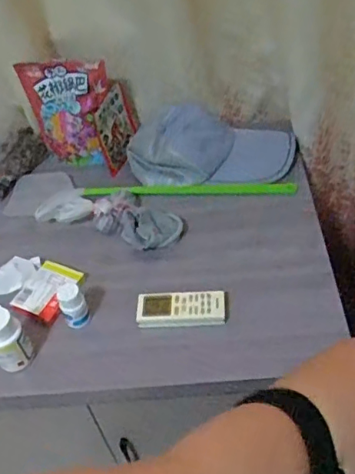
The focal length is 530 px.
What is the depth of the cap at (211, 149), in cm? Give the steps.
Edge pixels: (129, 144), (296, 144)
True size ≈ 30.0 cm
Size in pixels = 296 − 129 = 167 px
Distance from the camera = focal length × true size ÷ size in pixels = 530 × 30.0 ÷ 167 = 95.2 cm
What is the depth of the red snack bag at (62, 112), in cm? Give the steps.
Edge pixels: (74, 60), (74, 165)
True size ≈ 18.7 cm
Size in pixels = 165 − 60 = 105 px
Distance from the camera = focal length × true size ÷ size in pixels = 530 × 18.7 ÷ 105 = 94.4 cm
